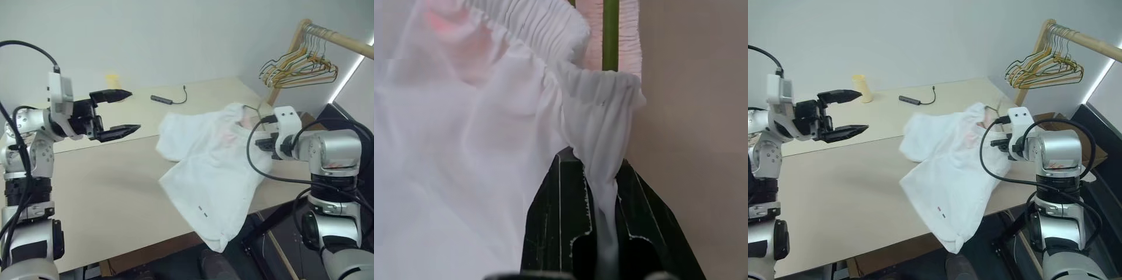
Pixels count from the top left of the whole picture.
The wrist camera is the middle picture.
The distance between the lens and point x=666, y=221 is 6 cm.
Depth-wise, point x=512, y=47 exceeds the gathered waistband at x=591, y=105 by 4 cm.
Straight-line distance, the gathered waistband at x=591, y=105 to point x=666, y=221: 3 cm.
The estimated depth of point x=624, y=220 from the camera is 6 cm.
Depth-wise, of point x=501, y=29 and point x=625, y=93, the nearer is point x=625, y=93.
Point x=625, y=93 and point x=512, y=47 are 6 cm apart.
